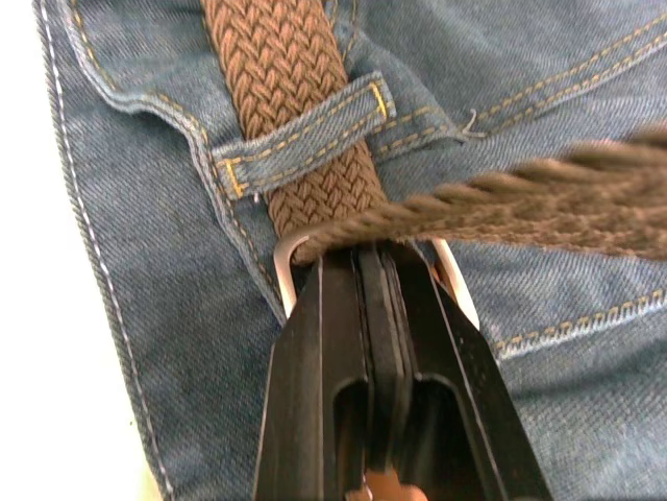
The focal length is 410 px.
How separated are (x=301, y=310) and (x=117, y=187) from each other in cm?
6.8

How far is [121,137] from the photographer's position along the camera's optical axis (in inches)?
4.33

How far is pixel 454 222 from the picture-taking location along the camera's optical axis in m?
0.06

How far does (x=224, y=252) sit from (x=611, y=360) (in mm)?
102

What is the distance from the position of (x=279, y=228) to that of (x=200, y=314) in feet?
0.09

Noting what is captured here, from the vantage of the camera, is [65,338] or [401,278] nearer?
[401,278]

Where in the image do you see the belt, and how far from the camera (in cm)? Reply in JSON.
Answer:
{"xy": [280, 73], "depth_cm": 10.6}

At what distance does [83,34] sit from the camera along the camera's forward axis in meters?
0.11

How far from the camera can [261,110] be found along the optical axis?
105mm

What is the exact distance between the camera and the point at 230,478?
0.280 ft

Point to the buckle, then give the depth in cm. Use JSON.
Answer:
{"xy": [286, 257], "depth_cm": 9.4}

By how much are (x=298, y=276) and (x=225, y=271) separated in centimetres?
2.0

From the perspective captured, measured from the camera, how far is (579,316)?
10.2 cm

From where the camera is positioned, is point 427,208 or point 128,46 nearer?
point 427,208

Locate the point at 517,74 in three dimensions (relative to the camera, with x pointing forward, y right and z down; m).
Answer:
(0.130, 0.059, -0.055)

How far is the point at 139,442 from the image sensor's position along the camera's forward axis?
88 millimetres

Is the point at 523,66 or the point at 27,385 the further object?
the point at 523,66

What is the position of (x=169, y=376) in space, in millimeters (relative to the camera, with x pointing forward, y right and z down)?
(91, -37, 29)

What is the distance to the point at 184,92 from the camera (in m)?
0.10
